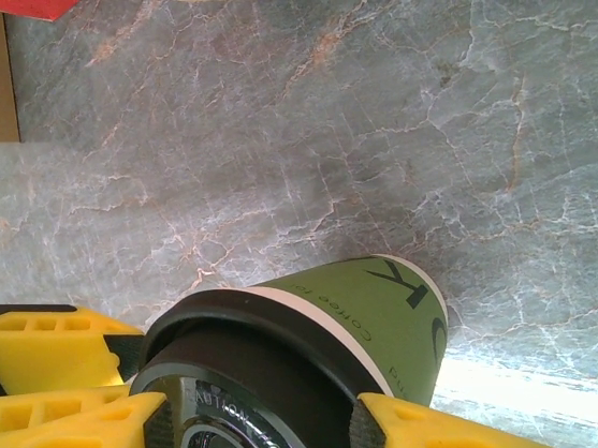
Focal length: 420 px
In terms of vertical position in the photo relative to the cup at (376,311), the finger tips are further down.
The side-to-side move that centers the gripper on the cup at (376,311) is 3.6 centimetres to the right.
